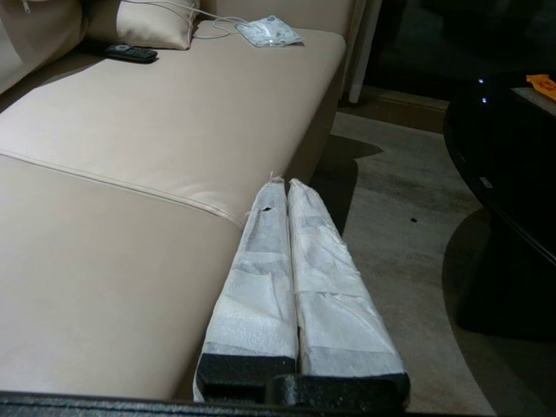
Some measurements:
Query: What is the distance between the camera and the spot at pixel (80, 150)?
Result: 549 mm.
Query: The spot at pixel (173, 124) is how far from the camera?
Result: 622 mm.
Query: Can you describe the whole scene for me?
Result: A gripper with two fingers wrapped in whitish tape reaches out beside a beige sofa. On the sofa are a cushion, a black remote control, a pale cable and a small whitish packet. To the right, a glossy black round table stands on a light, mottled floor covering, with something orange near its edge.
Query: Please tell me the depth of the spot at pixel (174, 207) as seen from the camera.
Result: 473 mm.
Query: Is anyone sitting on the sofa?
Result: No, nobody is.
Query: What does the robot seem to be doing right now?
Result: It isn't clear, but the gripper is empty and held out beside a sofa, perhaps about to pick something up.
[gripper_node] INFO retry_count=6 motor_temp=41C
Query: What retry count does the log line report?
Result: It reports 6.
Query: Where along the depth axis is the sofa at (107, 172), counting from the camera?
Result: 517 mm.
